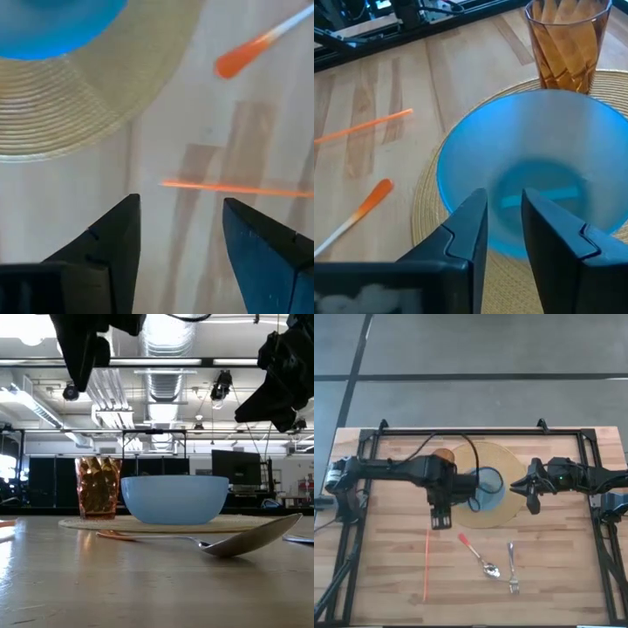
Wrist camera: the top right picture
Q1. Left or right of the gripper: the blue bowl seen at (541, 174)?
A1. Right

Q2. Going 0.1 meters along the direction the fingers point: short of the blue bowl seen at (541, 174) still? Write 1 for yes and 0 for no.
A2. 1

